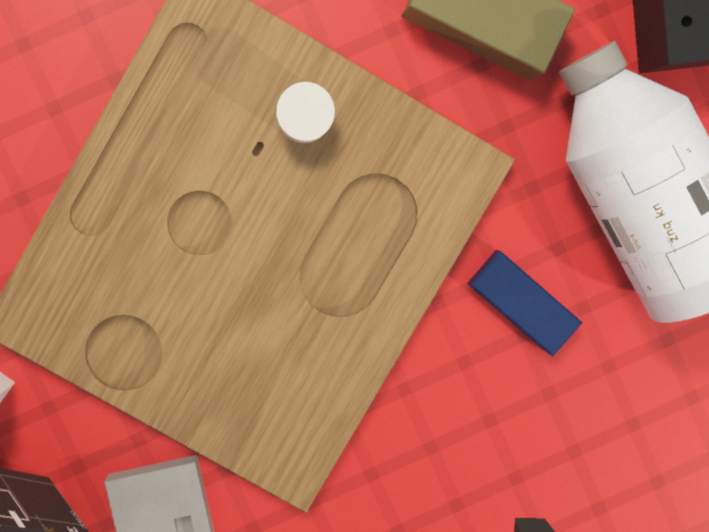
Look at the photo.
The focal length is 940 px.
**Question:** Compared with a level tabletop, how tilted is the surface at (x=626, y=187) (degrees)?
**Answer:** 41 degrees

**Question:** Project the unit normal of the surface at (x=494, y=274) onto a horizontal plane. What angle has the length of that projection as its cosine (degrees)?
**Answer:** 90 degrees

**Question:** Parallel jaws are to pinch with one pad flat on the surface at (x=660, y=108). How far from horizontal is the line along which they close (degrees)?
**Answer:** 50 degrees

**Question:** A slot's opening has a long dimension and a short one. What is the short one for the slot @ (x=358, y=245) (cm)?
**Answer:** 4.3 cm

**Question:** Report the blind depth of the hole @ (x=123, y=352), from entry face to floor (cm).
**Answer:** 0.5 cm

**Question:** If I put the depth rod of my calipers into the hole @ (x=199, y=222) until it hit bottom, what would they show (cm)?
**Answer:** 0.4 cm

